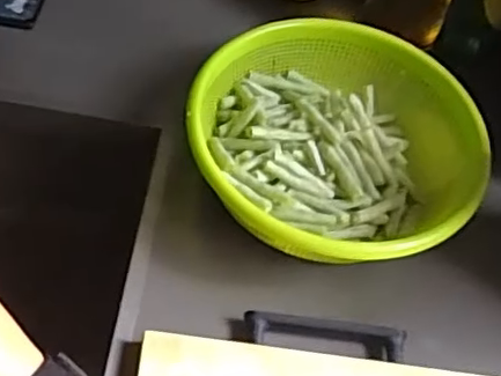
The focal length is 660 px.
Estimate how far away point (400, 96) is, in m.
0.53
